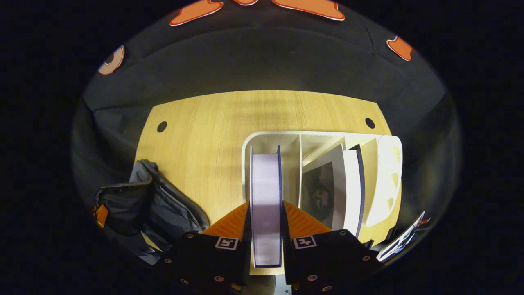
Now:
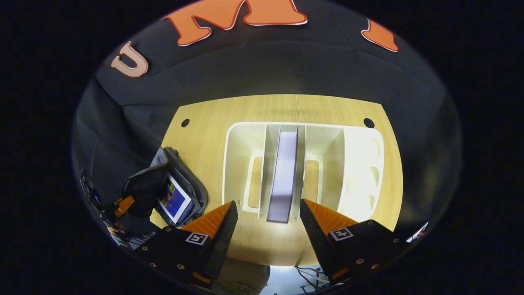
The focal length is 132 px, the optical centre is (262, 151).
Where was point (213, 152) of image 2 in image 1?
[204, 164]
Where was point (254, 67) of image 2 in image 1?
[259, 57]
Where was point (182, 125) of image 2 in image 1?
[159, 130]
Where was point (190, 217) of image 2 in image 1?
hidden
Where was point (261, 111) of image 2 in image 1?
[260, 110]
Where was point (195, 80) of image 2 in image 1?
[177, 71]
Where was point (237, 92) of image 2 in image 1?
[227, 86]
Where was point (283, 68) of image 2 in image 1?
[293, 61]
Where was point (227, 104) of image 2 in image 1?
[214, 101]
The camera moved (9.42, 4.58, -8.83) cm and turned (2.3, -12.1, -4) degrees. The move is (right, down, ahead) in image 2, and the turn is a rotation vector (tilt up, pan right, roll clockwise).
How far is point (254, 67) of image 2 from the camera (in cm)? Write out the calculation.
In image 1: (259, 57)
Lens distortion: too large to triangulate
Estimated depth ≈ 35.8 cm
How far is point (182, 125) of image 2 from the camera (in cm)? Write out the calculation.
In image 1: (159, 130)
Lens distortion: too large to triangulate
Estimated depth ≈ 60.2 cm
